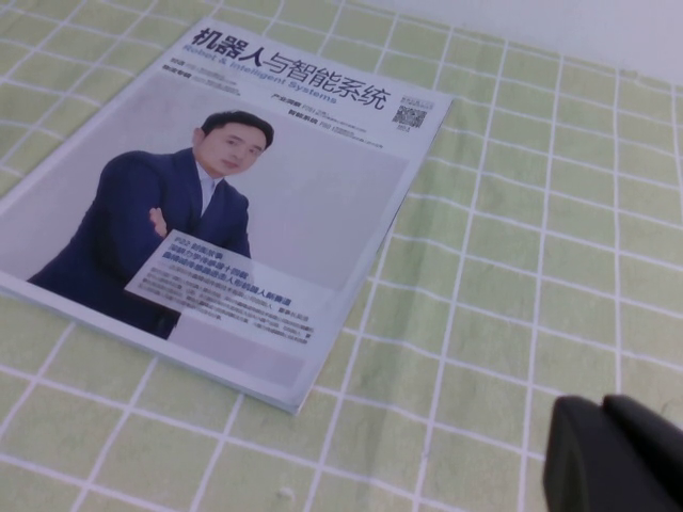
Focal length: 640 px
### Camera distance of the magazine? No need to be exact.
16 inches

